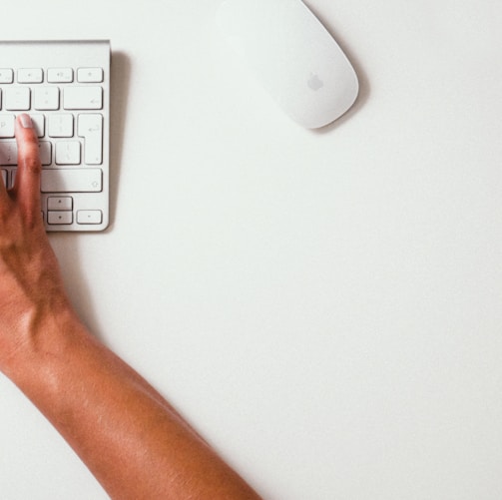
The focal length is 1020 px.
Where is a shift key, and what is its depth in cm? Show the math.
Pixel: (72, 181)
Opposite edges: (41, 181), (102, 180)
Size in the image = sqrt((102 - 41)^2 + (181 - 180)^2) = 61 px
True size: about 3.9 cm
Depth = focal length * true size / size in the image = 1020 * 3.9 / 61 = 65.2 cm
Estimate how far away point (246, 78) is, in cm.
67.4
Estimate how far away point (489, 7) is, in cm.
68.3
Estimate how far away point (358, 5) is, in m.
0.683
